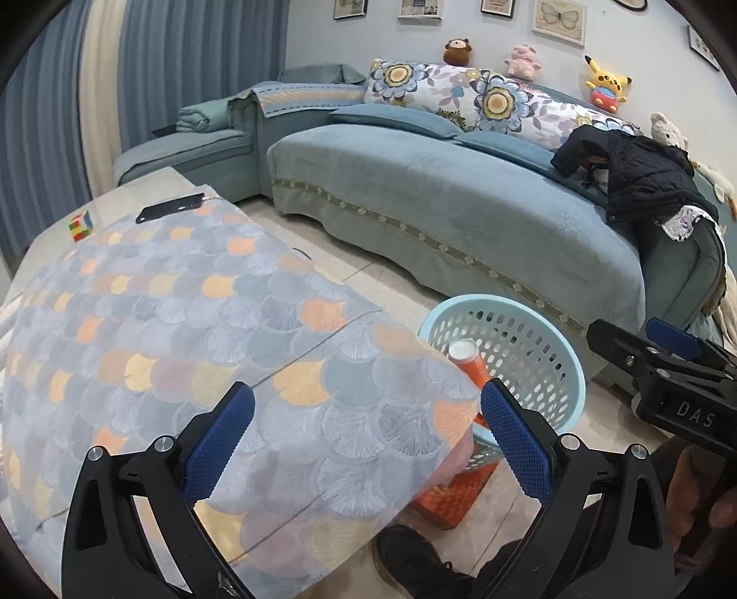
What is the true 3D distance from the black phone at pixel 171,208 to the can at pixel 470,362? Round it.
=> I'd say 67 cm.
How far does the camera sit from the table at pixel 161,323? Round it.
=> It's 26 cm away.
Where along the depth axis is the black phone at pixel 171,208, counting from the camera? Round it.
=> 47 cm, roughly.
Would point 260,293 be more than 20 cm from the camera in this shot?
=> yes
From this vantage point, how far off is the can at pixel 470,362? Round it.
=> 44 cm, roughly.
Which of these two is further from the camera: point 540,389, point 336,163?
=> My answer is point 336,163.
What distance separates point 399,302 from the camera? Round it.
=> The depth is 91 cm.
